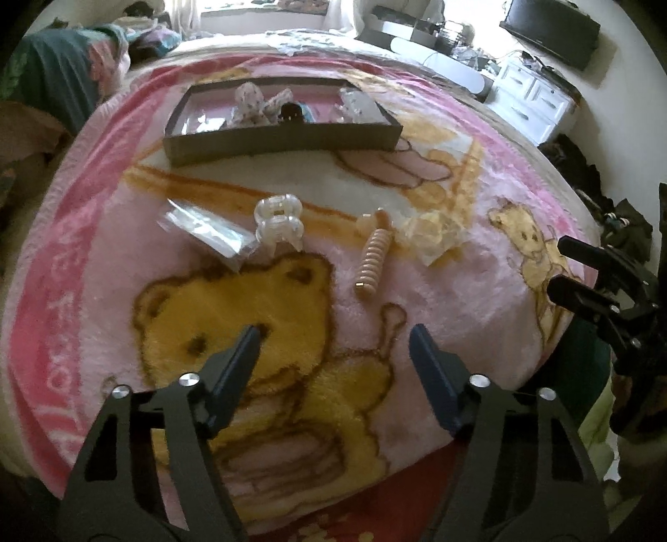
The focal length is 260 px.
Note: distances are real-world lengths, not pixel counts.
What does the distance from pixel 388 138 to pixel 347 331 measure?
0.874 ft

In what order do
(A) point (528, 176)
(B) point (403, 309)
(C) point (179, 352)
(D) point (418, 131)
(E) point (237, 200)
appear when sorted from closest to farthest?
(C) point (179, 352), (B) point (403, 309), (E) point (237, 200), (D) point (418, 131), (A) point (528, 176)

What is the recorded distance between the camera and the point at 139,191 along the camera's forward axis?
21.3 centimetres

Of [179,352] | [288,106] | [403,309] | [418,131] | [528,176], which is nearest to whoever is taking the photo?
[179,352]

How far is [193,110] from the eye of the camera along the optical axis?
32.5 cm

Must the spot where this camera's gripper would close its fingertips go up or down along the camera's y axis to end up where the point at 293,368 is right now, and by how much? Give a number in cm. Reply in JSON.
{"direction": "down", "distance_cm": 2.7}

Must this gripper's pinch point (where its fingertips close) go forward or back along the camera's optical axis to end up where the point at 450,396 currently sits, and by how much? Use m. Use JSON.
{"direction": "back", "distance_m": 0.061}

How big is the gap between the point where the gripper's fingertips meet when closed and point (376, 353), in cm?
4.6

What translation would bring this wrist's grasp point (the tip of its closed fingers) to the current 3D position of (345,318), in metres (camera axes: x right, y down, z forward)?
(0.008, 0.000, 0.038)

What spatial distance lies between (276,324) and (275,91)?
0.430 meters

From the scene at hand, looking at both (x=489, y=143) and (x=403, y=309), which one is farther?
(x=489, y=143)

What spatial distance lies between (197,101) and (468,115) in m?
0.670

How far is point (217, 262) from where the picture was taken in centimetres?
17.7

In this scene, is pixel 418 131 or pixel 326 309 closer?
pixel 326 309

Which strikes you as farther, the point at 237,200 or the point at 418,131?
the point at 418,131

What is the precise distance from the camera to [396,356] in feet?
0.529

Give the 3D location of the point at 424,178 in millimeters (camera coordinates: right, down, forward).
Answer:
(117, -112, 302)

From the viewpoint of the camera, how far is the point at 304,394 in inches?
5.49

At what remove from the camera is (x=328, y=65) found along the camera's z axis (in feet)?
1.865

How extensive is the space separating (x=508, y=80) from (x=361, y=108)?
1.678m

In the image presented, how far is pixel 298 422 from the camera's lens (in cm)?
13.2

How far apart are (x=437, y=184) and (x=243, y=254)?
0.254m

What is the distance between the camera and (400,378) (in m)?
0.156

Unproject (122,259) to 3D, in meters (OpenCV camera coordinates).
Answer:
(-0.177, -0.005, 0.163)

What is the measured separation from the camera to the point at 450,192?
294 millimetres

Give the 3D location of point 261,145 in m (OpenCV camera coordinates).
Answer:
(-0.082, -0.137, 0.263)

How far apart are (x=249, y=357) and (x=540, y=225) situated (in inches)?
17.78
